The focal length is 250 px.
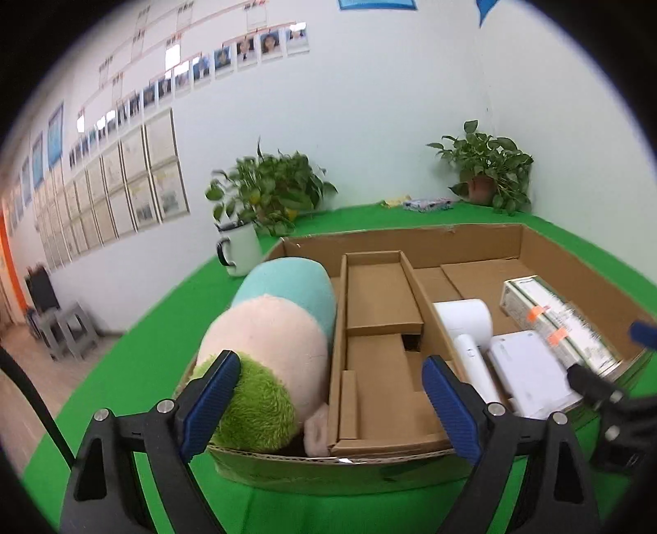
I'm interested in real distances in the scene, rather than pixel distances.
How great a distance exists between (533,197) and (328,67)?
113.4cm

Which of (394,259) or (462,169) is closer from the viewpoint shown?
(394,259)

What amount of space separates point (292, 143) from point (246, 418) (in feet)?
4.165

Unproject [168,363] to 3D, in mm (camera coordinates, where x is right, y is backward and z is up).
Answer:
(-241, -306, -119)

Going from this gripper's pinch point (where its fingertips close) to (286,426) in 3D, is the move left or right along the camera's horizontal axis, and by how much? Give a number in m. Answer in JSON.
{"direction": "left", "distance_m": 0.023}

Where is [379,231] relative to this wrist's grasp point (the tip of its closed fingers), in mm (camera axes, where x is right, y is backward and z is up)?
(79, -259, 119)

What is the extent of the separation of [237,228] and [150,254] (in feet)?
4.830

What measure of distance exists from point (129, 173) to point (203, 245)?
34.64 inches

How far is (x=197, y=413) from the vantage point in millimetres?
67

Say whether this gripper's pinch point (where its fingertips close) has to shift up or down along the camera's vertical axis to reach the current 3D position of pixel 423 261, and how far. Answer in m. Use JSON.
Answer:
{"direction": "up", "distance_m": 0.073}

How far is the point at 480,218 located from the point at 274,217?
2.556 ft

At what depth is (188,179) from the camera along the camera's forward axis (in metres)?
1.237

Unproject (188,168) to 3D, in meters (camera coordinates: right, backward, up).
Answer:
(-0.837, -1.208, 0.682)

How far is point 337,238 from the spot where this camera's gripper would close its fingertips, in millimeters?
294

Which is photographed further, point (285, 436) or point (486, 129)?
point (486, 129)

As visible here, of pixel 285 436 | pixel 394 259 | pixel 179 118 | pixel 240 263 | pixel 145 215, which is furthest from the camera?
pixel 145 215

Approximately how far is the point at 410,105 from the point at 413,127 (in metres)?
0.123

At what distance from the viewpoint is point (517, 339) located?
0.177 m

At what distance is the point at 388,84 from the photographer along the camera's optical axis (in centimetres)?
92.2

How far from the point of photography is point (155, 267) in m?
1.528

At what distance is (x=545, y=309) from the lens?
7.20 inches

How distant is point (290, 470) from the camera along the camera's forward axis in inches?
4.32

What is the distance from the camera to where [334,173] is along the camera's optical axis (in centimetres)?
115.8

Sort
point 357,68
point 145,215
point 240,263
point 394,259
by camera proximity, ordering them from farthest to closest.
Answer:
point 145,215 > point 357,68 > point 240,263 > point 394,259

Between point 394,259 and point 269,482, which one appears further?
point 394,259

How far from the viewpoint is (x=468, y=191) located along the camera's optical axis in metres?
1.061

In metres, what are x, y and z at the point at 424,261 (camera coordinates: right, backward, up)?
(0.158, -0.403, 0.038)
